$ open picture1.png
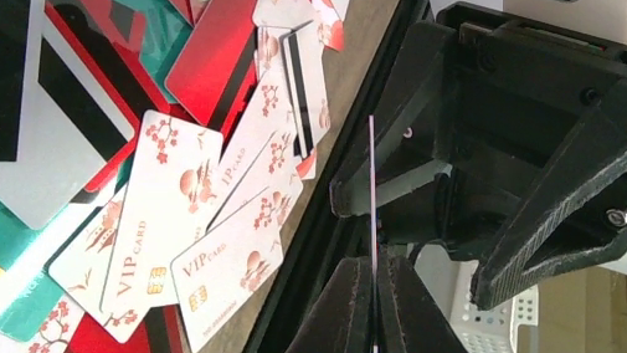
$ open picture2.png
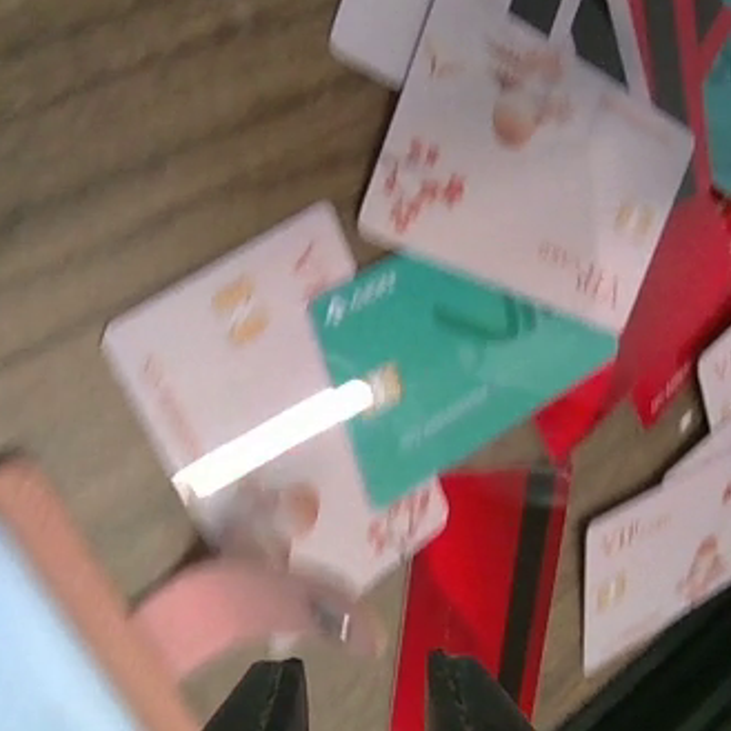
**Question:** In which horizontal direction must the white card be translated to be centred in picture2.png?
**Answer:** left

